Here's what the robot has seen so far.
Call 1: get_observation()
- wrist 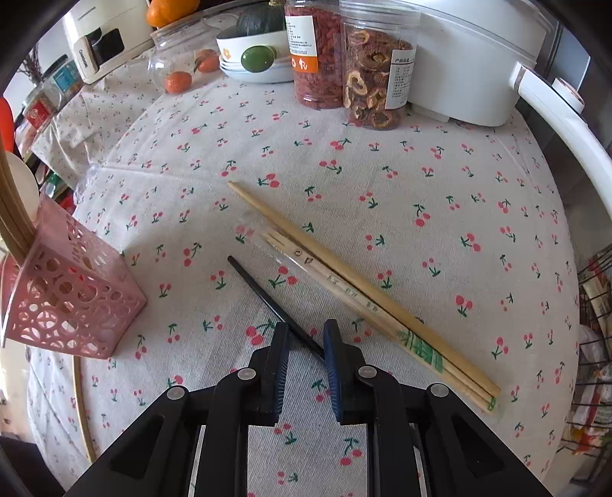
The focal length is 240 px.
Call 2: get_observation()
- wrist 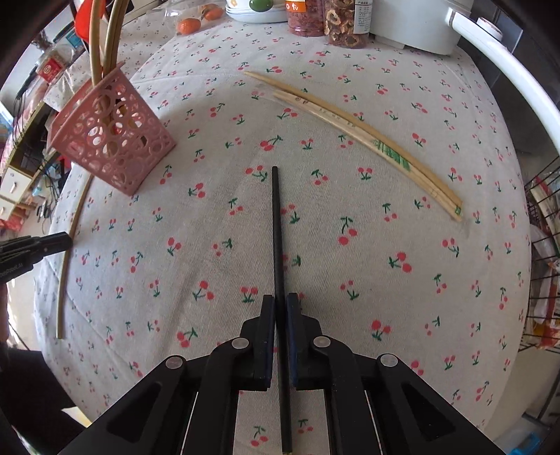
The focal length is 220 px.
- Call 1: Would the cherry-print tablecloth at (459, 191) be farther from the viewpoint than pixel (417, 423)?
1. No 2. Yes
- 2
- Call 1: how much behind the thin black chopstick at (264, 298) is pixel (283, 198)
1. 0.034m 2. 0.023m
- 2
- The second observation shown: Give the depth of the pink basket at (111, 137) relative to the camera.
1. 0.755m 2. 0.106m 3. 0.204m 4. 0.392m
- 2
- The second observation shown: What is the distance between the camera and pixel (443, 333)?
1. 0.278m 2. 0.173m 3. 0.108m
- 3
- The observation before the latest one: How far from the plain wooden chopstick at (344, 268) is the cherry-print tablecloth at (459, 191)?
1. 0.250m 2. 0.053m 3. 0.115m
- 3
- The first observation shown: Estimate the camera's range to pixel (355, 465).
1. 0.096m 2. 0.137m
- 1
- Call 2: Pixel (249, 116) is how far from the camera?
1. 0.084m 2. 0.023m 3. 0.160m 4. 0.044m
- 3
